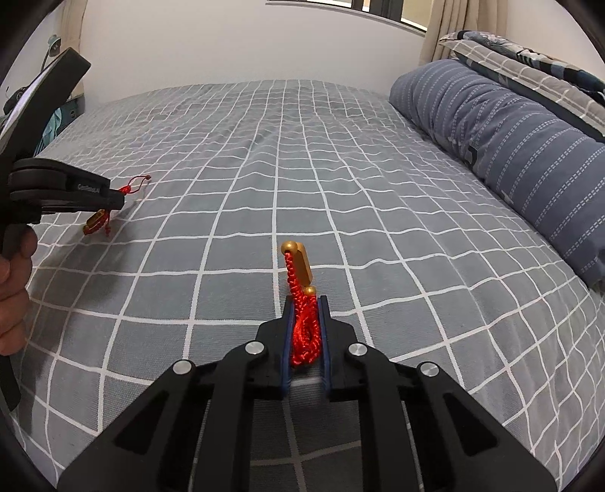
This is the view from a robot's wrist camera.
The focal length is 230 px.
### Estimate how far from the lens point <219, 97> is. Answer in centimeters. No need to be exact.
It's roughly 62 cm from the lens.

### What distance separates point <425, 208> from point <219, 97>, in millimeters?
Best guess: 731 mm.

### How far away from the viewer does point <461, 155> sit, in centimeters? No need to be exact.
About 46 cm.

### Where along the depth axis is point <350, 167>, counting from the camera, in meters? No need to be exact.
0.32 m or so.

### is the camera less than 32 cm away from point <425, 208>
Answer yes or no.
Yes

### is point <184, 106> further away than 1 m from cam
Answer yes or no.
No

